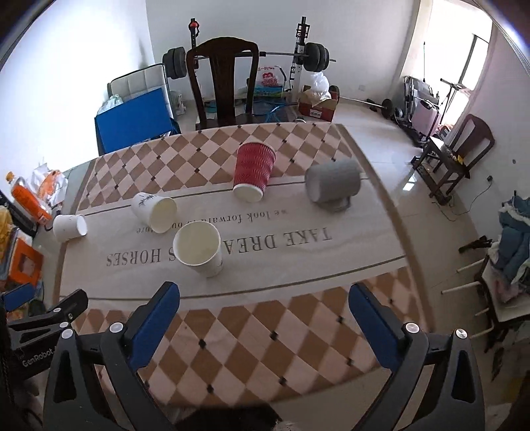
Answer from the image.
1. Pretend the robot grabs the red ripple cup at (256,157) and brings it to the white cup at (157,211). Does the gripper carry it left or right in the frame?
Left
2. Is the red ripple cup at (256,157) narrow enough to fit between gripper fingers that open to 10cm? Reply YES or NO.
YES
